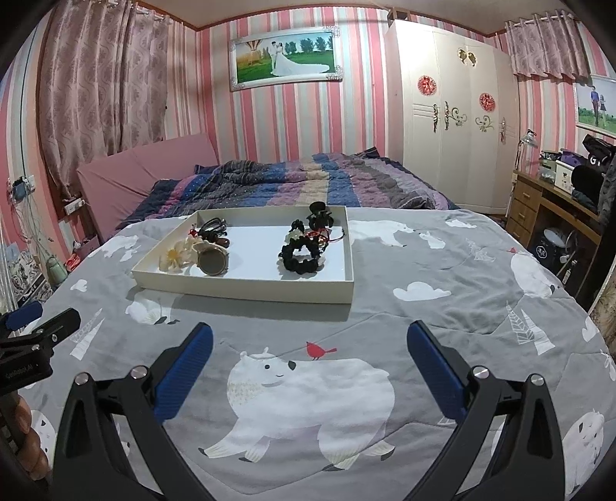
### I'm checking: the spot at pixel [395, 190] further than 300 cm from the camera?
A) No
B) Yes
A

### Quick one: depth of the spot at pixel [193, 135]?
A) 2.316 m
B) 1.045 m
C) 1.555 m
A

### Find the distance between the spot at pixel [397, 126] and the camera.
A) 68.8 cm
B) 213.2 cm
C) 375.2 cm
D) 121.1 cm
B

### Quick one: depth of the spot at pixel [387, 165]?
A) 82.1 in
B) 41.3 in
A

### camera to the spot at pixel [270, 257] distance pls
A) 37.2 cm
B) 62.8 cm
A

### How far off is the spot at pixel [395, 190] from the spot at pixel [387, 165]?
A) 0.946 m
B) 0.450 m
A

